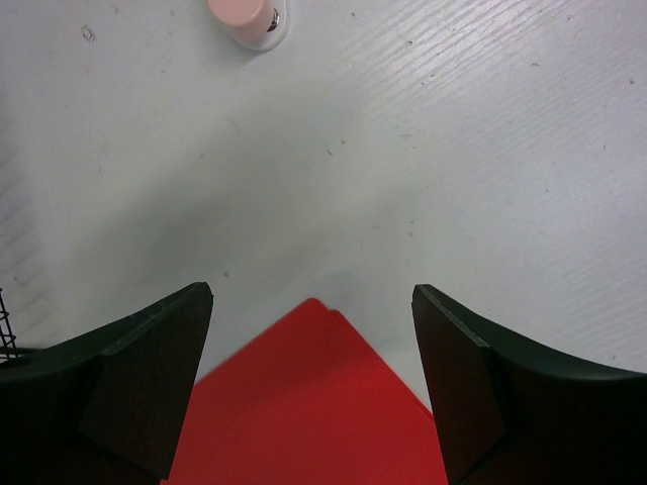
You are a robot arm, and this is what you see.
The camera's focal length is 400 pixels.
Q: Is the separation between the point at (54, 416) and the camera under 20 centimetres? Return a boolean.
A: True
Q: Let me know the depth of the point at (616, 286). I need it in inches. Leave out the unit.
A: 8.1
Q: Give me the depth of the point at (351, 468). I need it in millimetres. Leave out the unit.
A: 251
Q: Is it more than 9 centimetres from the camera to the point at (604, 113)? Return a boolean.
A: True
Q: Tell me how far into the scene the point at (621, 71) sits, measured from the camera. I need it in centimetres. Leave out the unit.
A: 17.4
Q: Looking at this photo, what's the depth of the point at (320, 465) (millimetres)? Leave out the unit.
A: 254
